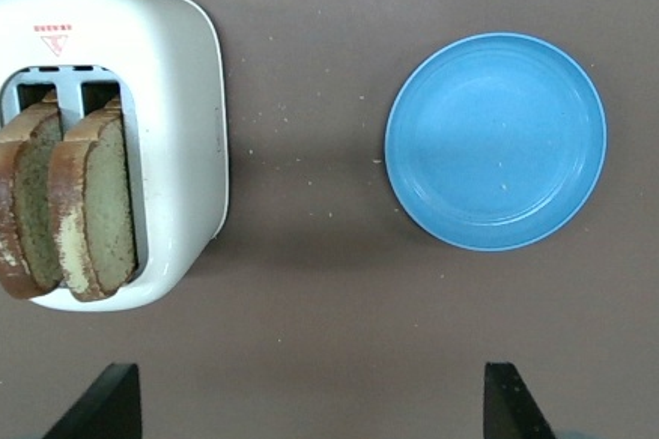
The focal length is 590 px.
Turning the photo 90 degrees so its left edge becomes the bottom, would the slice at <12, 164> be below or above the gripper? below
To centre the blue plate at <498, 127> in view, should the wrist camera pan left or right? right
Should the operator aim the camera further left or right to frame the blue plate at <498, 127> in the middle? right
